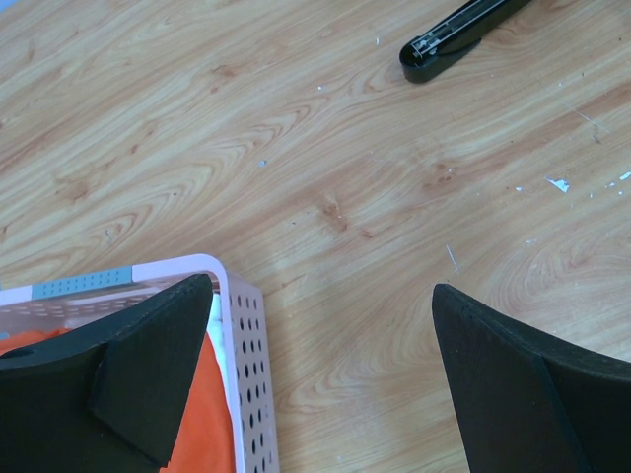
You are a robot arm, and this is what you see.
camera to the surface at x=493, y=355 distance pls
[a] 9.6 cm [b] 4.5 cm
a
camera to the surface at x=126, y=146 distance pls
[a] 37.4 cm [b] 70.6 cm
a
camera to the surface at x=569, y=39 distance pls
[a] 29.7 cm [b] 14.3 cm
a
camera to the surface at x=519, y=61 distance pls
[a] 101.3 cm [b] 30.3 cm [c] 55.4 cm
b
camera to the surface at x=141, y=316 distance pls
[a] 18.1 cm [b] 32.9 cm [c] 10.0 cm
c
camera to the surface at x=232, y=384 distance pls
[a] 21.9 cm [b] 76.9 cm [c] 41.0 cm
a
